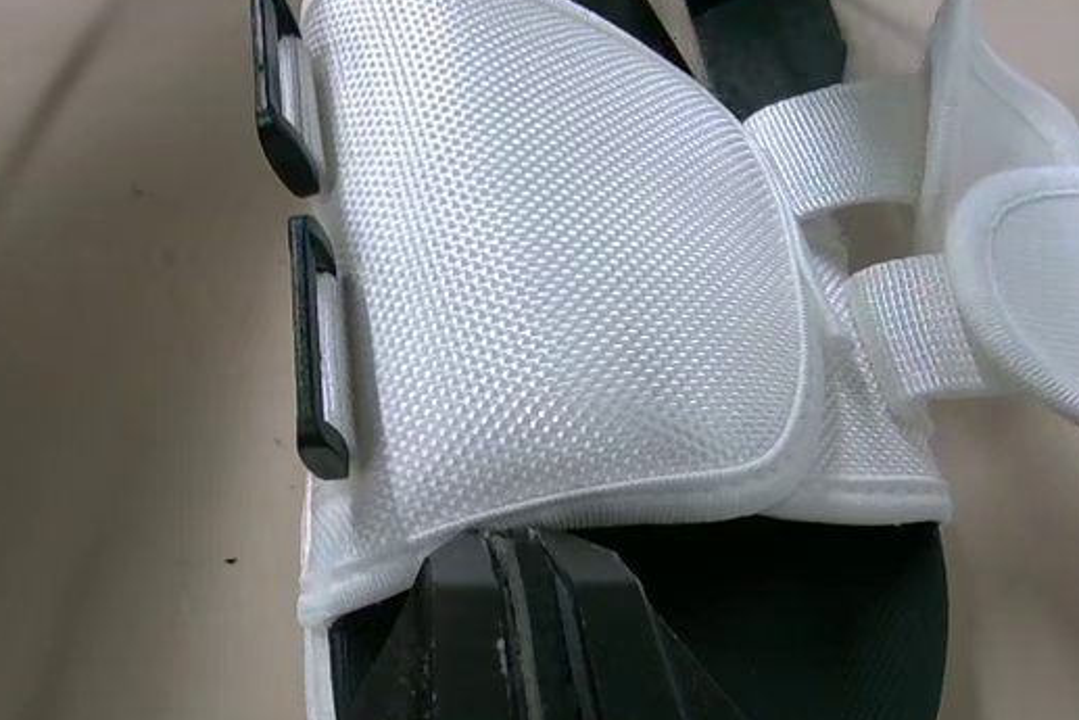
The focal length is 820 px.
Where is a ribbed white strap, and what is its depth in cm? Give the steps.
Position in the image: (842, 145)
Endpoints: (769, 158), (924, 137)
Size in pixels = sqrt((924 - 769)^2 + (158 - 137)^2) = 156 px
Physical size: about 2.5 cm
Depth = focal length * physical size / size in pixels = 820 * 2.5 / 156 = 13.1 cm
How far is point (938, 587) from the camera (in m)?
0.128
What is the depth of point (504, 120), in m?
0.116
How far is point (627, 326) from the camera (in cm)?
10.2
